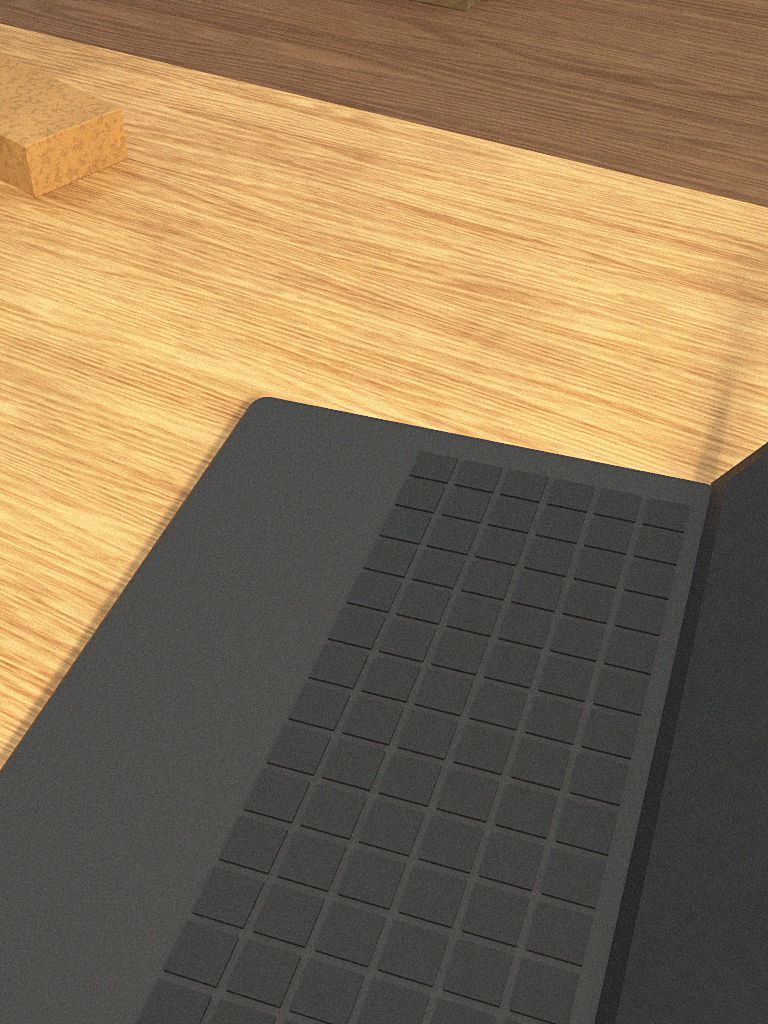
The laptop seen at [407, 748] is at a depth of forty-two centimetres.
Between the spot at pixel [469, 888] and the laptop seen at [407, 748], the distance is five centimetres.
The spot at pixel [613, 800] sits forty centimetres from the camera.
